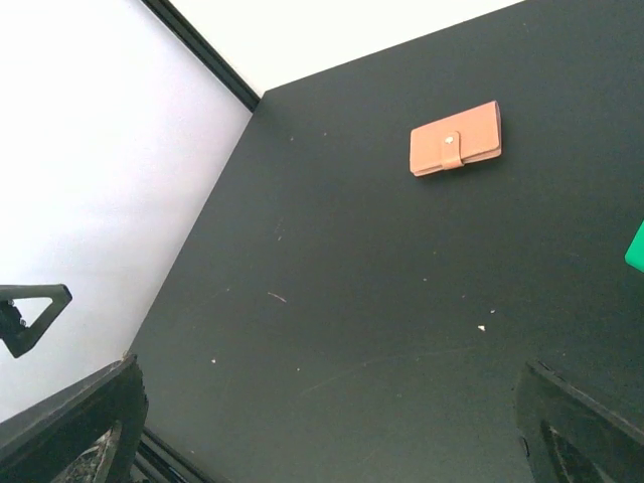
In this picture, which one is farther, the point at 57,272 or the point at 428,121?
the point at 57,272

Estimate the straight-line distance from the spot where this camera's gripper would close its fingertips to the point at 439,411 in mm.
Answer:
290

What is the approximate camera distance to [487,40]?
54.6 centimetres

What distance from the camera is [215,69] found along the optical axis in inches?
34.08

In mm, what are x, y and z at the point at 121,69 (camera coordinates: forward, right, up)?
(738, -372, 327)

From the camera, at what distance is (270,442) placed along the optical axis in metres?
0.43

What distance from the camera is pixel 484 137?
43.3cm

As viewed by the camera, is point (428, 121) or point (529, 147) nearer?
point (529, 147)

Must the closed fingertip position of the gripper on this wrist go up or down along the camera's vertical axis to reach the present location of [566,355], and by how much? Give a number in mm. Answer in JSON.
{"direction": "down", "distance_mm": 55}

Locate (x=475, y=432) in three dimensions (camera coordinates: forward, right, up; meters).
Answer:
(0.317, 0.128, -0.154)

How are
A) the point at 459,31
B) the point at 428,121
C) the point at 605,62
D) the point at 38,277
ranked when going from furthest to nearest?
the point at 38,277
the point at 459,31
the point at 428,121
the point at 605,62

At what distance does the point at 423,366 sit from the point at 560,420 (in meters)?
0.31

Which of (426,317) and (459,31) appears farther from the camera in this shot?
(459,31)

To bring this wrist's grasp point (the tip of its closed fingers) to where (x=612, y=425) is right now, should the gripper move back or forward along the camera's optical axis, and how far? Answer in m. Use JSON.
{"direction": "back", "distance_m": 0.034}

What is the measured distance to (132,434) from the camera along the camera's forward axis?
0.289 ft

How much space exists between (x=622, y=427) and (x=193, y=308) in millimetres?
645

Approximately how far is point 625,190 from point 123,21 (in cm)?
83.6

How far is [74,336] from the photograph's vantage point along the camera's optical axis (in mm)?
701

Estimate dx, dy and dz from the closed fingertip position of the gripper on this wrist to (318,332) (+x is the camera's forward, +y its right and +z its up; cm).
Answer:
(37.0, -0.2, -7.3)

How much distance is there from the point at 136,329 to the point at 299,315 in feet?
1.47

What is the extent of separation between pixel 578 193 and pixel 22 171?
0.78 m

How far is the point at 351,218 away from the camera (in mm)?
530

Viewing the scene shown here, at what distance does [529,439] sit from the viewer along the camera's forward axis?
0.09 meters

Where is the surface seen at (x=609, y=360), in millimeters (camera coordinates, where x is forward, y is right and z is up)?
(288, 216, -87)

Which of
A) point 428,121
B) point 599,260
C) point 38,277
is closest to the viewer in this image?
point 599,260

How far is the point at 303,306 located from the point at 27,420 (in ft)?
1.45

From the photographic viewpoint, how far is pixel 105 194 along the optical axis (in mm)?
727
